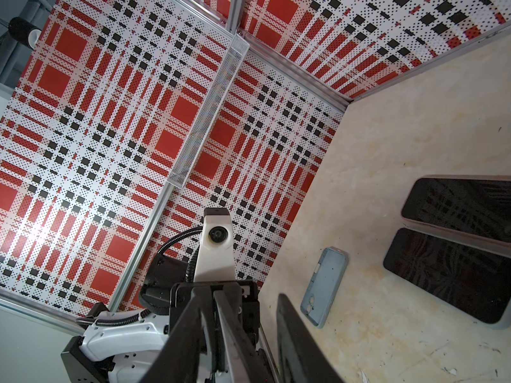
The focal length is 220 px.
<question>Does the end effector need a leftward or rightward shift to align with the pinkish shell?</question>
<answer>right</answer>
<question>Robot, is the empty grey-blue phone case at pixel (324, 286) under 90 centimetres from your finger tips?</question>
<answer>yes</answer>
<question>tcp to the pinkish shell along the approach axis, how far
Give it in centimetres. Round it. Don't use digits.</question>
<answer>seventeen centimetres</answer>
